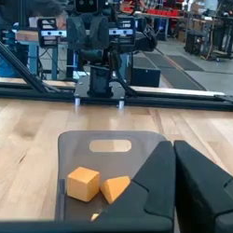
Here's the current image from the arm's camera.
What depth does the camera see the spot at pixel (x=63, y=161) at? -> Approximately 39.9 cm
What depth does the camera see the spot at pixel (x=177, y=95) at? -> Approximately 83.9 cm
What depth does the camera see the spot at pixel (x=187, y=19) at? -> Approximately 524.5 cm
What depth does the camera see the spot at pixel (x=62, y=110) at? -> Approximately 71.1 cm
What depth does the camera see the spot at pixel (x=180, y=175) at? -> Approximately 8.4 cm
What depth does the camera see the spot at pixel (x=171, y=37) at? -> Approximately 583.5 cm
